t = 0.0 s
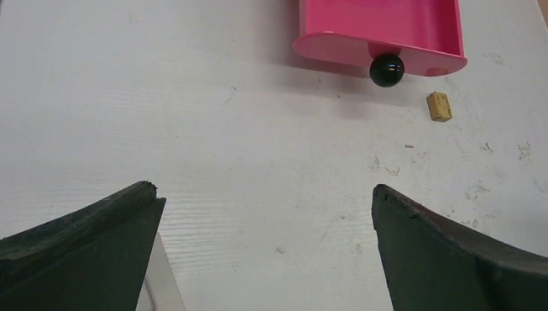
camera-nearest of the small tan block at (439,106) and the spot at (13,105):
the spot at (13,105)
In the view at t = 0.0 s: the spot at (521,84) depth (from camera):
20.5 inches
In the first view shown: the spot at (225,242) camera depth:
11.7 inches
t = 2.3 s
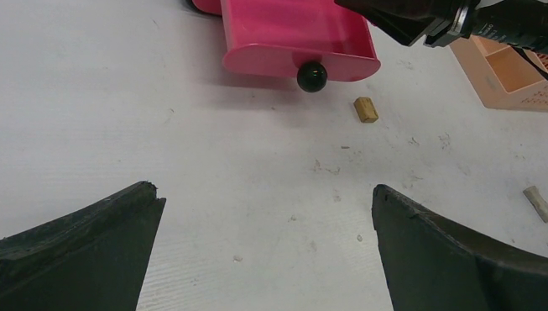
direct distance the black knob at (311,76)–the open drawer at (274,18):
3.4 inches
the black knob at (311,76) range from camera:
13.9 inches
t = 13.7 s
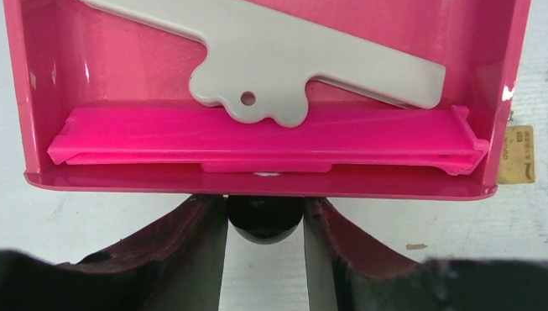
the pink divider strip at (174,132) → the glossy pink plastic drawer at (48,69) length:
1.9 inches
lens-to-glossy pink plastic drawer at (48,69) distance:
4.9 inches
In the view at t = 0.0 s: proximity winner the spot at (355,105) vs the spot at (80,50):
the spot at (80,50)
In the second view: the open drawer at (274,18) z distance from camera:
15.3 inches
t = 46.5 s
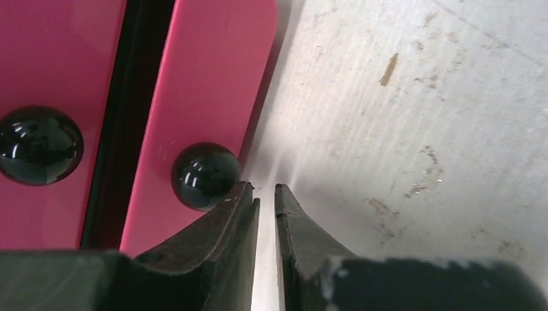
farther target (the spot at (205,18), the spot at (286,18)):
the spot at (286,18)
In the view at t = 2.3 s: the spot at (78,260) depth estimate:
3.6 inches
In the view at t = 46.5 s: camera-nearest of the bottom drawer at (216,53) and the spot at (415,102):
the spot at (415,102)
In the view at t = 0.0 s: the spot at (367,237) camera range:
13.6 inches
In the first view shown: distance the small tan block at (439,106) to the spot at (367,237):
7.5 inches
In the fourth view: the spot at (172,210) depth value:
6.7 inches
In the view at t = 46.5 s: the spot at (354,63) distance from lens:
5.8 inches
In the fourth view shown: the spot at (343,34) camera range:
5.9 inches
